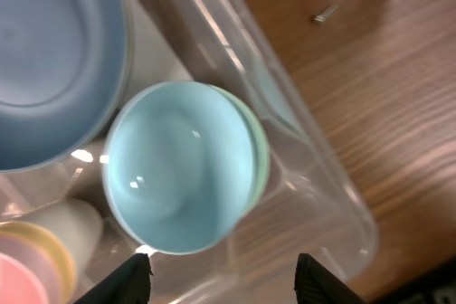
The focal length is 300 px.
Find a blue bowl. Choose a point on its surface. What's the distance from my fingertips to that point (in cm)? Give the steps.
Where the fingertips would meet: at (222, 267), depth ≈ 9.5 cm
Blue bowl: at (179, 168), depth ≈ 23.4 cm
Ahead = object depth - fingertip depth = 23.4 - 9.5 = 13.9 cm
Right of the fingertips ≈ -3.6 cm
Down from the fingertips ≈ -3.0 cm
Total distance = sqrt(ahead^2 + right^2 + down^2) = sqrt(13.9^2 + (-3.6)^2 + (-3.0)^2) = 14.7 cm
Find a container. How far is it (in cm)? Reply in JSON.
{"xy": [223, 285], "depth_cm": 32.0}
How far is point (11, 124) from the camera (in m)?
0.251
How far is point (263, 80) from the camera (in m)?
0.275
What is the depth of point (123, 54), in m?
0.208
